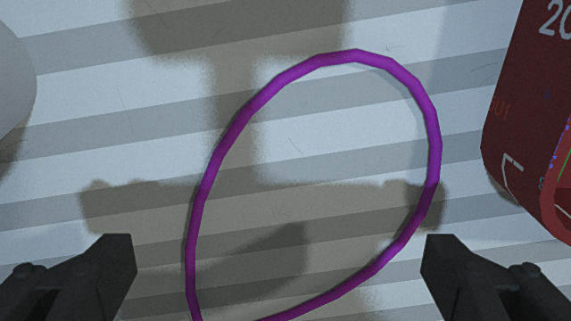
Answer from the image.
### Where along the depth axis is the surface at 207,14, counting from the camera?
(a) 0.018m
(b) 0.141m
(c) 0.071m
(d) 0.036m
b

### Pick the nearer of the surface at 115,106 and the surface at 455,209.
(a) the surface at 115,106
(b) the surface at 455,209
a

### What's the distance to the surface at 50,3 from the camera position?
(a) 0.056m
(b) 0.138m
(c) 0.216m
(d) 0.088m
b

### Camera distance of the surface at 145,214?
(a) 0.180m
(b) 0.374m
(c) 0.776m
a

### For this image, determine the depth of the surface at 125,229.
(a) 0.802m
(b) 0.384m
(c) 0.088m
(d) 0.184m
d

